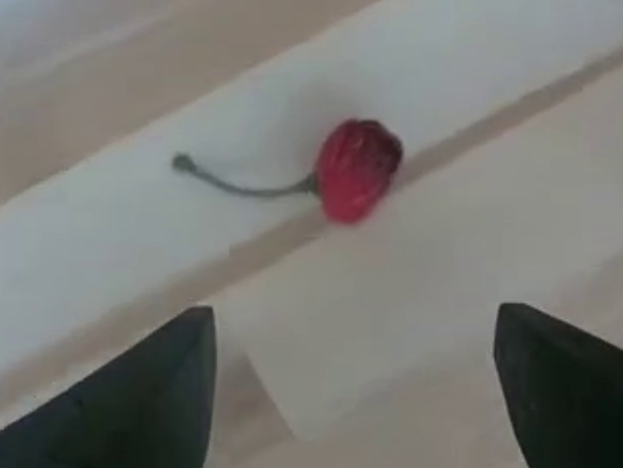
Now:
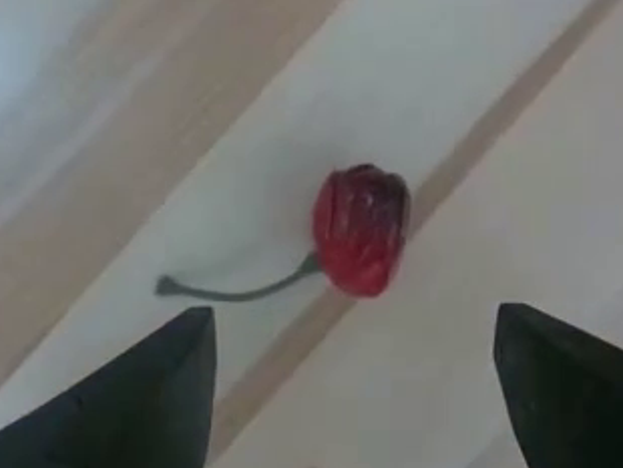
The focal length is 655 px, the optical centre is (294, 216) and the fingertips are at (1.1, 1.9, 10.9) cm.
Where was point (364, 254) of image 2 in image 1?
[355, 190]
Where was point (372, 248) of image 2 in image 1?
[363, 187]
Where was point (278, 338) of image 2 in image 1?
[258, 235]
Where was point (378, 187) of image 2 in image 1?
[383, 142]
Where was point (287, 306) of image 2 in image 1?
[276, 211]
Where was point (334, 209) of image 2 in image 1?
[341, 149]
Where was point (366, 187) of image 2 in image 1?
[374, 138]
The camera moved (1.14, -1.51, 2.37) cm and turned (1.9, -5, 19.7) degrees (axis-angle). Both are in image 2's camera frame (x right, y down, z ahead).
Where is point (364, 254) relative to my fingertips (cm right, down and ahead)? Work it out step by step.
In image 1: (355, 190)
Lens distortion: small
Without the rotation = (355, 190) rotated by (-1.9, 5, -19.7) degrees = (403, 182)
Parallax in y = 182 - 254 = -72 px
Pixels from centre = 182 - 216 = -34 px
Depth = (focal length × move down - pixels from centre × move ahead) / parallax = (655 × (-1.51) - (-34) × 2.37) / (-72) = (-989.05 - (-80.58)) / (-72) = -908.47 / (-72) = 12.6 cm
Right of the camera = (x - centre x) × depth / focal length = (364 - 294) × 12.6 / 655 = 1.3 cm
Down from the camera = (y - centre y) × depth / focal length = (254 - 216) × 12.6 / 655 = 0.7 cm
Offset = (right, down, depth) - fingertips = (1.3, 0.7, 12.6) - (1.1, 1.9, 10.9) = (0.2, -1.2, 1.7) cm
Between the fingers? no
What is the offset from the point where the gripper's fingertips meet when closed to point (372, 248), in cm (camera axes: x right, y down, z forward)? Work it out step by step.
In image 1: (363, 187)
Lens distortion: small
Without the rotation = (363, 187) rotated by (-1.9, 5, -19.7) degrees = (410, 177)
Parallax in y = 177 - 248 = -71 px
Pixels from centre = 177 - 216 = -39 px
Depth = (focal length × move down - pixels from centre × move ahead) / parallax = (655 × (-1.51) - (-39) × 2.37) / (-71) = (-989.05 - (-92.43)) / (-71) = -896.62 / (-71) = 12.6 cm
Right of the camera = (x - centre x) × depth / focal length = (372 - 294) × 12.6 / 655 = 1.5 cm
Down from the camera = (y - centre y) × depth / focal length = (248 - 216) × 12.6 / 655 = 0.6 cm
Offset = (right, down, depth) - fingertips = (1.5, 0.6, 12.6) - (1.1, 1.9, 10.9) = (0.4, -1.3, 1.7) cm
Between the fingers? no
